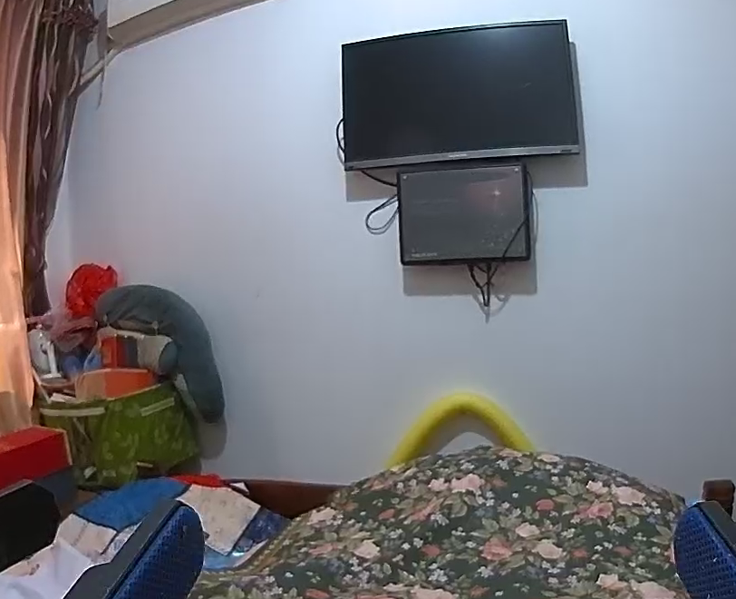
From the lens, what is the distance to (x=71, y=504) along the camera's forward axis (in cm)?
117.7

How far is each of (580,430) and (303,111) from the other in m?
1.399

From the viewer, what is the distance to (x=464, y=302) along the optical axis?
1.720 metres

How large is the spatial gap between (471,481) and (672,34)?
1514mm

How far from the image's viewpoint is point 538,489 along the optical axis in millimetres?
819

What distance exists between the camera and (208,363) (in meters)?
1.908

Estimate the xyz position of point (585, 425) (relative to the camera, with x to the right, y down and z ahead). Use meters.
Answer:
(0.670, 0.385, 1.617)

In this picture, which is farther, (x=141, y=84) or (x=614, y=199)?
(x=141, y=84)

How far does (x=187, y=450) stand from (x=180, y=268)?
67.4cm

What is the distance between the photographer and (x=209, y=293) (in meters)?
2.010

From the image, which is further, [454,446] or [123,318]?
[123,318]

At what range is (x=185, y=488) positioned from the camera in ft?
4.161

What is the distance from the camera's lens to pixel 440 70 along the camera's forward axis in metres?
1.624

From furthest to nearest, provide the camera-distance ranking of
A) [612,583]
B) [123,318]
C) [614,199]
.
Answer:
1. [123,318]
2. [614,199]
3. [612,583]

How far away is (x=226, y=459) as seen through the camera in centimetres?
203.6

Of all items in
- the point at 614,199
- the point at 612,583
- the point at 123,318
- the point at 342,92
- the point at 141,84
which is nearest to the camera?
the point at 612,583

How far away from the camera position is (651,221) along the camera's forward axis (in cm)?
151.9

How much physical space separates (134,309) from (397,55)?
4.053 ft

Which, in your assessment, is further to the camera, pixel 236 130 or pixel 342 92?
pixel 236 130

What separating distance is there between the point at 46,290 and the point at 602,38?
90.04 inches

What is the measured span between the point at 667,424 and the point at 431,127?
1.170 meters

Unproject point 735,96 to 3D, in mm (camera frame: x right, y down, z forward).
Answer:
(1114, -669, 1397)

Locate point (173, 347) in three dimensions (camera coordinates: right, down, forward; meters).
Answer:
(-0.679, 0.153, 1.870)
